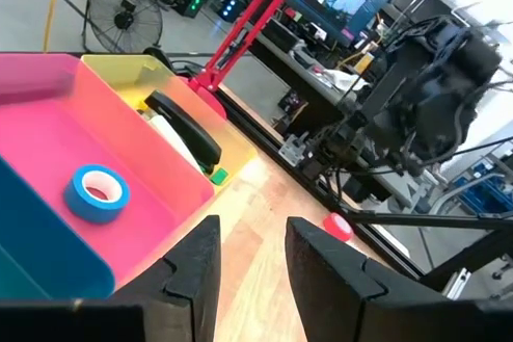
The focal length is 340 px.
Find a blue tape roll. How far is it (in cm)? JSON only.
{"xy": [96, 210], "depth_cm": 33.5}
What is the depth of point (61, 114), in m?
0.43
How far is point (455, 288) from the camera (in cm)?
68.0
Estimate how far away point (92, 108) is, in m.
0.43
